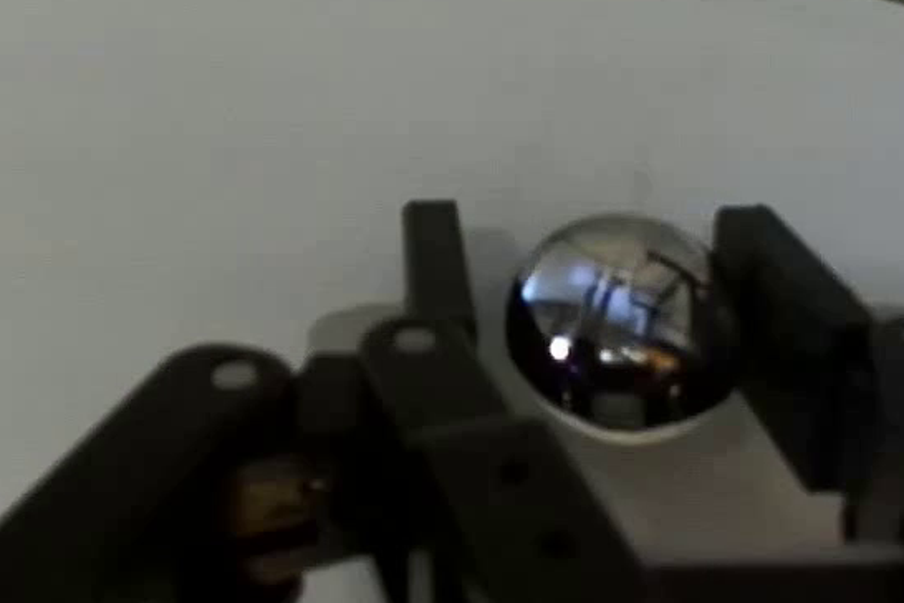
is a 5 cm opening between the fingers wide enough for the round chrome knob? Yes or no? Yes
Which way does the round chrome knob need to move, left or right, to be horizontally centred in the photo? left
